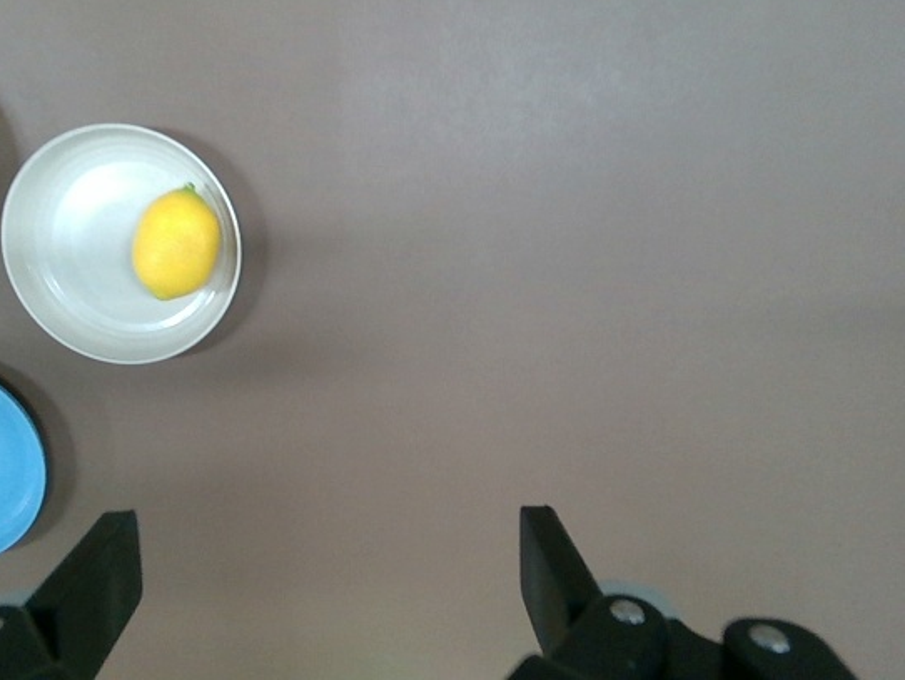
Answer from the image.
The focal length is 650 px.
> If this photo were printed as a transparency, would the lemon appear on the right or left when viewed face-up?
left
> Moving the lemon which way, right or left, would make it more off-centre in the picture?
left
